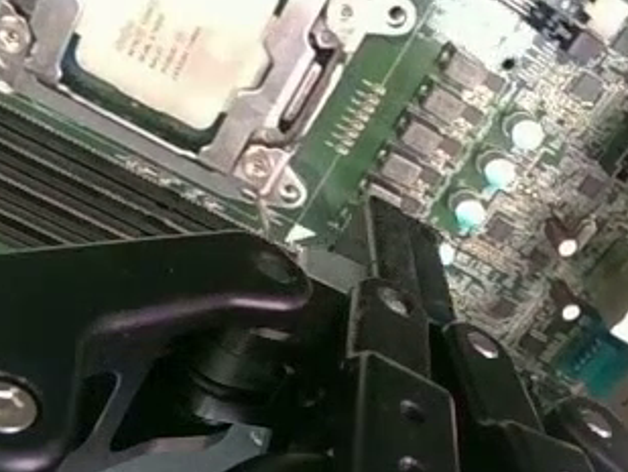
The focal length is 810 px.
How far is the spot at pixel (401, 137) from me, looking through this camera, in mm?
220 mm
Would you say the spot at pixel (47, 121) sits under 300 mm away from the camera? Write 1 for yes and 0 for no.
1
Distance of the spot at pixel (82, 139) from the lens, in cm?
22.8 cm
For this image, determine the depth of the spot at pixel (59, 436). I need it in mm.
70 mm
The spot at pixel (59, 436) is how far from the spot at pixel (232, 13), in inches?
6.0 in
